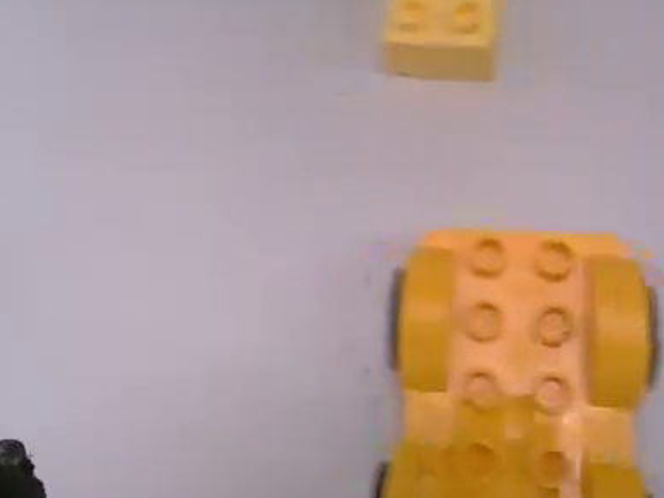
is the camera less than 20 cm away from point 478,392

yes

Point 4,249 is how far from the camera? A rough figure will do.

approx. 22 cm

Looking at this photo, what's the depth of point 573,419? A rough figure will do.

approx. 15 cm

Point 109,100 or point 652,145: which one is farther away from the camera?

point 109,100

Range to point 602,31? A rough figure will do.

approx. 20 cm

